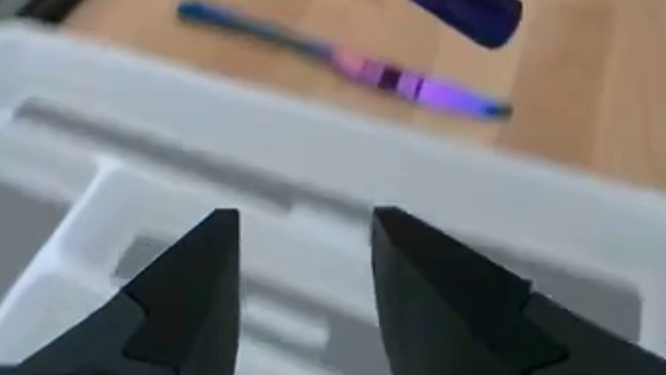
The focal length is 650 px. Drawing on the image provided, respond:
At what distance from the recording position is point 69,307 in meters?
0.279

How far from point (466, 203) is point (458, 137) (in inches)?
2.54

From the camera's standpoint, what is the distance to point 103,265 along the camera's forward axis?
30.6cm

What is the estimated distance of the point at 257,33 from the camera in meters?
0.424

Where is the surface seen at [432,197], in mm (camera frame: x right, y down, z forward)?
(47, 4, 325)

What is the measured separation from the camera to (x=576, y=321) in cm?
7.3

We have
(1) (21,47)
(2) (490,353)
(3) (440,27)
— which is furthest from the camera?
(3) (440,27)

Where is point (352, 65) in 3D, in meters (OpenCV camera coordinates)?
(0.011, -0.076, 0.405)

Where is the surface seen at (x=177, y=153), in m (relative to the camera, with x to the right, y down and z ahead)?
(-0.088, -0.019, 0.360)

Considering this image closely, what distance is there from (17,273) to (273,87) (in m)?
0.181

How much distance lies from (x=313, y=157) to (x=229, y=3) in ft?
0.554

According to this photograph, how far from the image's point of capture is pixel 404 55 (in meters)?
0.412

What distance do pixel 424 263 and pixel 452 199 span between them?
238 mm

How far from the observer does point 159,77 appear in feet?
1.109

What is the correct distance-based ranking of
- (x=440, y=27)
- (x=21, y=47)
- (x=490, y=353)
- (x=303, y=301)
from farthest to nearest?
(x=440, y=27) → (x=21, y=47) → (x=303, y=301) → (x=490, y=353)

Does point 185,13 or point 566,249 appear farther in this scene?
point 185,13

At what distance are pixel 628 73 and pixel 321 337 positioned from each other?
24.7 centimetres

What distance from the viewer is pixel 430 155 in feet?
1.005

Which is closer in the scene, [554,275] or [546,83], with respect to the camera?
[554,275]

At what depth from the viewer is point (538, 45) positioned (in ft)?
1.367

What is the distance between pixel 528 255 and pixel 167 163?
0.191m

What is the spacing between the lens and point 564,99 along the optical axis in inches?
15.35

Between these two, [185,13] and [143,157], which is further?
[185,13]
